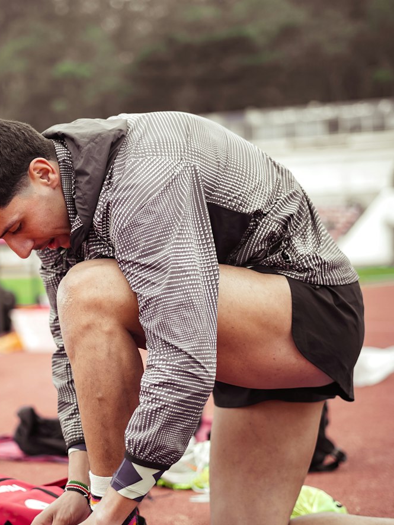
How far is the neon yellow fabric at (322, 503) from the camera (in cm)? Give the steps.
Endpoints: (291, 514), (346, 509)
Real size ≈ 22.4 cm
Size in the image = √((346 - 291)² + (514 - 509)²) = 55 px
Focal length ≈ 790 px
Depth = focal length · real size / size in the image = 790 · 22.4 / 55 = 321.7 cm
